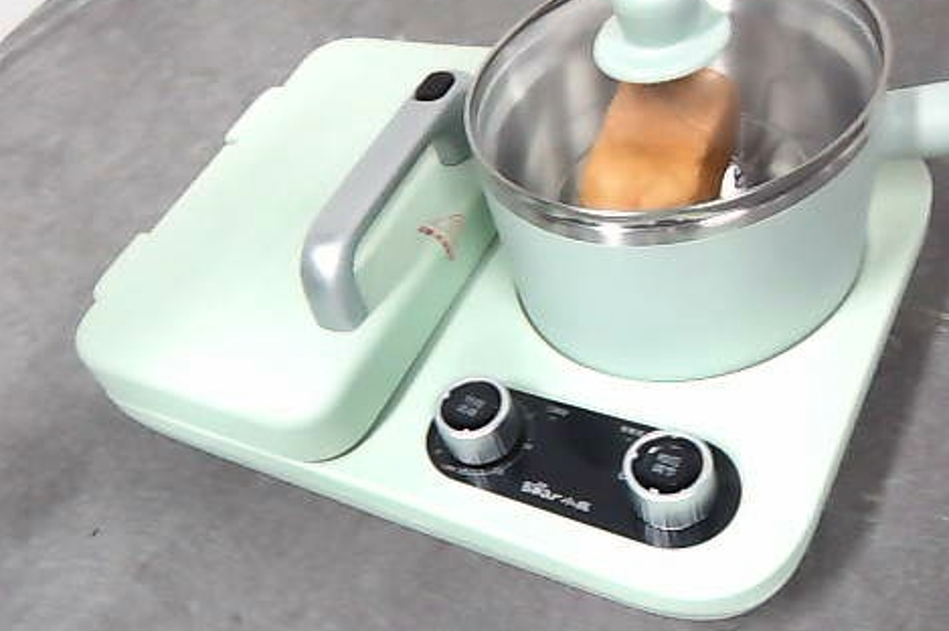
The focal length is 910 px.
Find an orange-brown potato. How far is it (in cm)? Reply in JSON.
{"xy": [666, 140], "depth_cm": 34.9}
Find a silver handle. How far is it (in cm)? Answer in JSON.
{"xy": [429, 120], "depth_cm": 41.5}
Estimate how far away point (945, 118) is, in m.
0.341
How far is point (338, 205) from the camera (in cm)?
39.7
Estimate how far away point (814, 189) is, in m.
0.314
